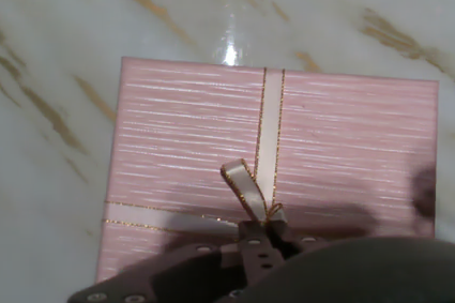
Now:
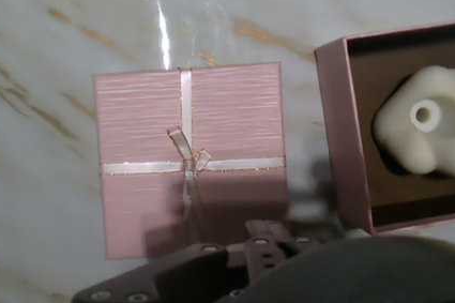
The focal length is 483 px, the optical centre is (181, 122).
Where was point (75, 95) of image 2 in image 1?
[94, 84]
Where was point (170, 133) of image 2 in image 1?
[227, 170]
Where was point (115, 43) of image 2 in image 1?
[169, 16]
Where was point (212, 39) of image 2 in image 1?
[321, 34]
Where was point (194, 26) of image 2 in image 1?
[296, 10]
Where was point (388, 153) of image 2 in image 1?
out of view
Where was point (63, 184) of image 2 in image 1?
[48, 218]
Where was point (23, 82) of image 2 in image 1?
[21, 51]
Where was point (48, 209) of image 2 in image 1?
[17, 252]
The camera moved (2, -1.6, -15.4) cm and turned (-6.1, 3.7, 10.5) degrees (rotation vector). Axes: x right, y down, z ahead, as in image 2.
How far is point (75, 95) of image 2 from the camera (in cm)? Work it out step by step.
Same point in image 1: (94, 84)
Lens distortion: small
With the camera's turn undone = (94, 84) rotated by (6.1, -3.7, -10.5) degrees = (50, 51)
Shift in y = 51 - 95 = -44 px
Pixels from centre = 51 - 122 = -71 px
Depth = (focal length * move down - pixels from centre * move ahead) / shift = (483 * (-1.6) - (-71) * (-15.4)) / (-44) = (-772.8 - 1093.4) / (-44) = -1866.2 / (-44) = 42.4 cm
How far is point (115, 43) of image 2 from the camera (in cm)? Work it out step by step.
Same point in image 1: (169, 16)
Lens distortion: small
With the camera's turn undone = (169, 16) rotated by (6.1, -3.7, -10.5) degrees = (112, -33)
Shift in y = -33 - 43 = -76 px
Pixels from centre = -33 - 122 = -155 px
Depth = (focal length * move down - pixels from centre * move ahead) / shift = (483 * (-1.6) - (-155) * (-15.4)) / (-76) = (-772.8 - 2387) / (-76) = -3159.8 / (-76) = 41.6 cm
